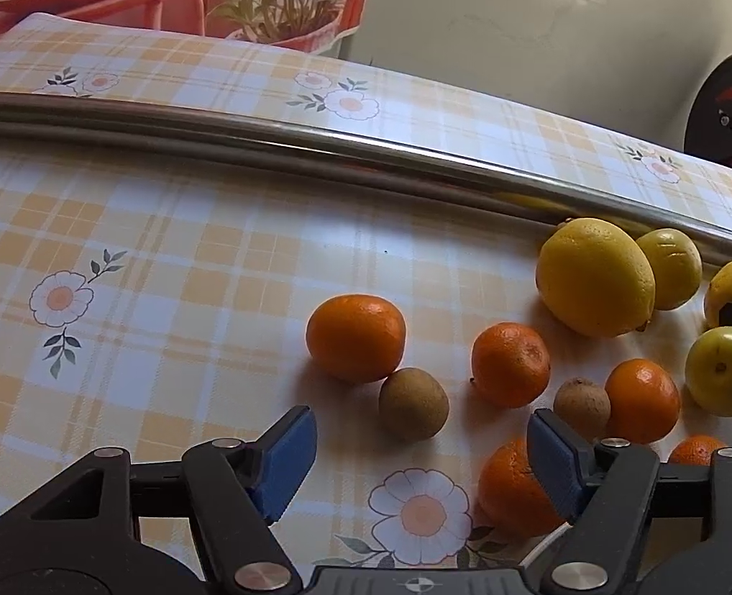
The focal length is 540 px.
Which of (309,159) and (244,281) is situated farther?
(309,159)

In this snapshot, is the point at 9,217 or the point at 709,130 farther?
the point at 709,130

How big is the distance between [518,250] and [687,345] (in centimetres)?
11.7

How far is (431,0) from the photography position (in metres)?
1.168

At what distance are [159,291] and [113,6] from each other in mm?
522

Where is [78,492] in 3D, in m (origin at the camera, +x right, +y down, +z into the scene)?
(-0.053, 0.035, 0.084)

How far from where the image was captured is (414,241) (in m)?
0.278

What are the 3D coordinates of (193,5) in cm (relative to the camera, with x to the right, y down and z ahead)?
(-25.9, -41.6, 66.8)

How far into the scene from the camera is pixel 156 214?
254 millimetres

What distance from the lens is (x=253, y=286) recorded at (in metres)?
0.240

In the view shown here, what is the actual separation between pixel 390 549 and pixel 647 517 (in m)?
0.122

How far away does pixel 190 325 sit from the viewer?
8.66 inches

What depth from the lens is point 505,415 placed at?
0.222m

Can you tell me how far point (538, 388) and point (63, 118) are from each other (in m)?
0.285

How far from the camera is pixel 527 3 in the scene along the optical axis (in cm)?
116.8

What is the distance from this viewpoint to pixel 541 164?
35.7 cm

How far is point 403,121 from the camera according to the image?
354 mm

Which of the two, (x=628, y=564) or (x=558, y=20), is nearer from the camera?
(x=628, y=564)

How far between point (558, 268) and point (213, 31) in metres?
0.732

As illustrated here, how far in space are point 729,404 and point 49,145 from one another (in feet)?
1.309

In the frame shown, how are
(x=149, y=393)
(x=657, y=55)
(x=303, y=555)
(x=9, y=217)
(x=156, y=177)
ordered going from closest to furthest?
(x=303, y=555)
(x=149, y=393)
(x=9, y=217)
(x=156, y=177)
(x=657, y=55)

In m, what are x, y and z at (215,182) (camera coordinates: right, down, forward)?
(-0.081, -0.061, 0.277)

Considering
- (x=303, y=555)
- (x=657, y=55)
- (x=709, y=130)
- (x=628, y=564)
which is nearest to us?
(x=628, y=564)
